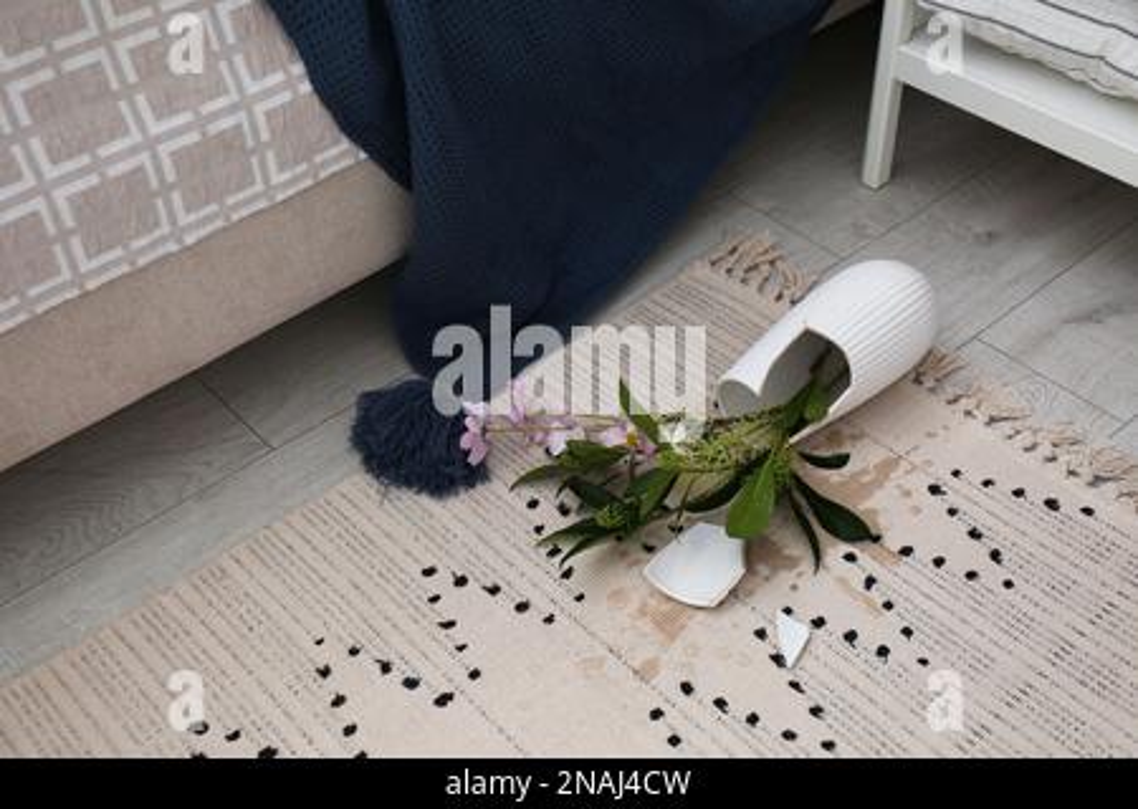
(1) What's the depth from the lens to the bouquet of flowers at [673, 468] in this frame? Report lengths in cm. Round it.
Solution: Close to 179cm.
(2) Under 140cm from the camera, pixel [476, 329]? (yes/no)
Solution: no
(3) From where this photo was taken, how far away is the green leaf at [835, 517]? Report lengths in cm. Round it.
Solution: Roughly 179cm.
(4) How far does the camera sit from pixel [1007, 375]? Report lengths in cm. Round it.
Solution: The depth is 194cm.
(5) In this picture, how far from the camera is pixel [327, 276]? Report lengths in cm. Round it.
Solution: Maybe 185cm.
